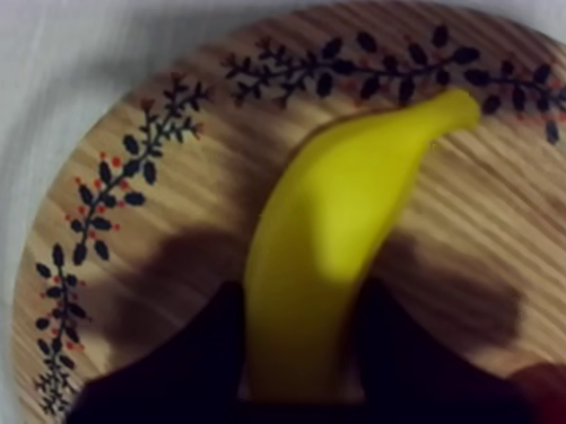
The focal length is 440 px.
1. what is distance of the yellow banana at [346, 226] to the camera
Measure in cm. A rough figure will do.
12 cm
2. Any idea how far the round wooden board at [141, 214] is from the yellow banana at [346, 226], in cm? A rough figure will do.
7 cm
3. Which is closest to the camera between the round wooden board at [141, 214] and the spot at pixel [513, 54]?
the spot at pixel [513, 54]
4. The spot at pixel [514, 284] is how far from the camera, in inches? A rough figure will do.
5 in
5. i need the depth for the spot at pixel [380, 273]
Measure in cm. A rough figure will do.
14 cm
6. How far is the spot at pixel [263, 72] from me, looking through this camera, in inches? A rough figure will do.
5 in
